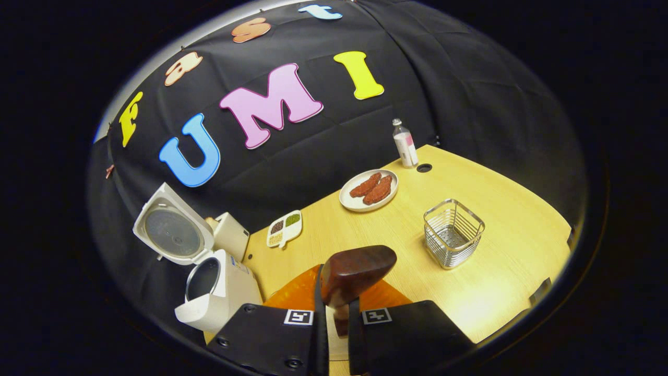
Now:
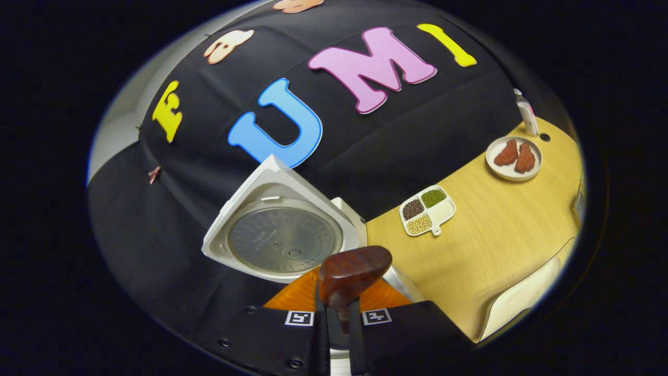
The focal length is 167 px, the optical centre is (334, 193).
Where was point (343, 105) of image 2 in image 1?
[238, 140]
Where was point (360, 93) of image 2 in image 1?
[250, 132]
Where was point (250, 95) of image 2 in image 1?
[178, 124]
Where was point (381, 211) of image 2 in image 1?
[261, 226]
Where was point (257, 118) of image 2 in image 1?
[179, 143]
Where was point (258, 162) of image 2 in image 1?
[175, 178]
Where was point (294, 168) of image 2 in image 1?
[197, 187]
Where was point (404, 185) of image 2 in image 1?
[280, 207]
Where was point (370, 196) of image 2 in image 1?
[254, 213]
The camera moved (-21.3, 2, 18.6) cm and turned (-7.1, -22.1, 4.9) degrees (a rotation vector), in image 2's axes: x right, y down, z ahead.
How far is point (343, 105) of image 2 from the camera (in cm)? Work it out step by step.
Match in image 1: (238, 140)
Lens distortion: too large to triangulate
Estimated depth ~ 45.2 cm
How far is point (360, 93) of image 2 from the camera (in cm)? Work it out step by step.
Match in image 1: (250, 132)
Lens distortion: too large to triangulate
Estimated depth ~ 42.6 cm
